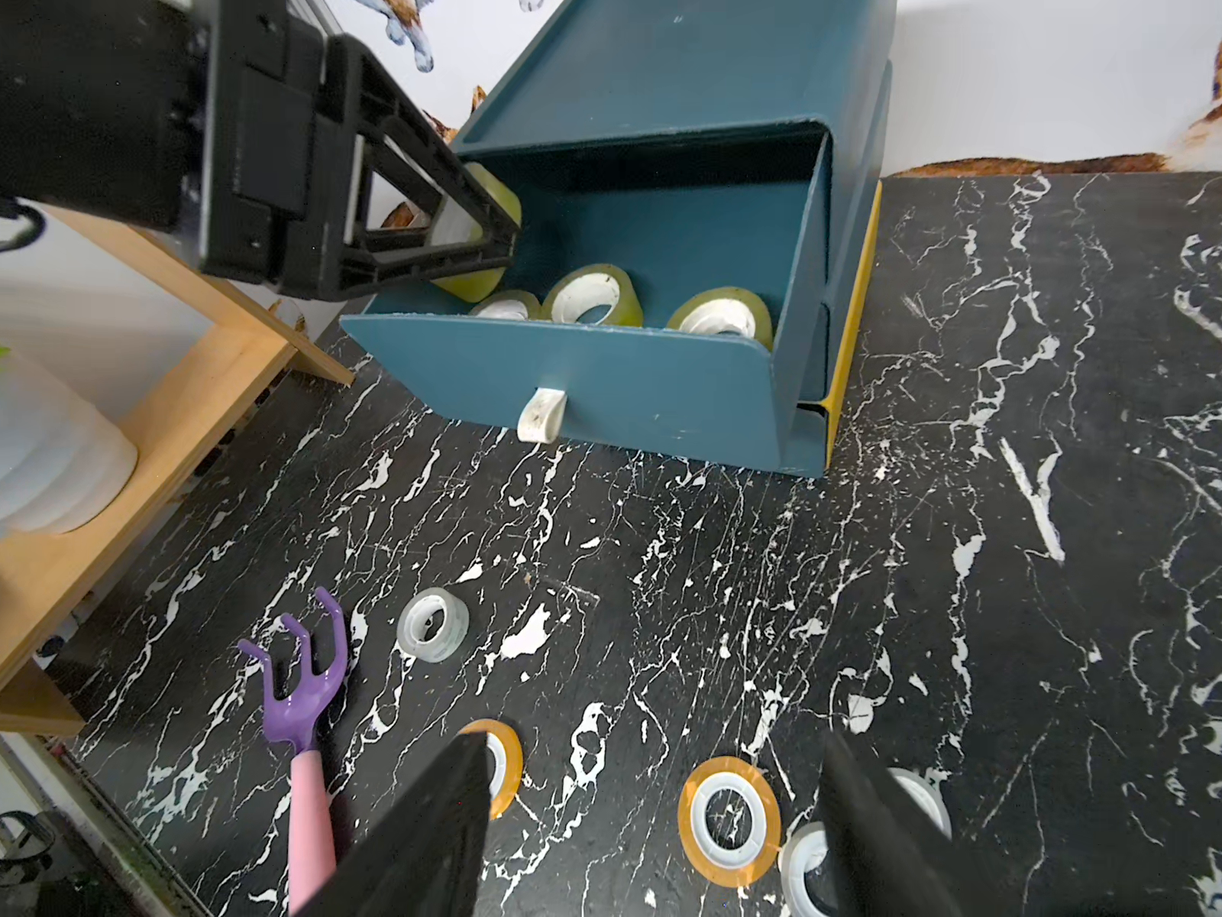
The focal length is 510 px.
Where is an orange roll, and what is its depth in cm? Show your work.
Position in the image: (728, 819)
Endpoints: (679, 826), (780, 818)
Span in the image = sqrt((780 - 679)^2 + (826 - 818)^2) = 101 px
Physical span: about 5.3 cm
Distance from the camera = focal length * physical span / span in the image = 510 * 5.3 / 101 = 26.8 cm
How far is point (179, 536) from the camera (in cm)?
52.6
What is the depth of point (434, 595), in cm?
37.9
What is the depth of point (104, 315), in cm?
52.2
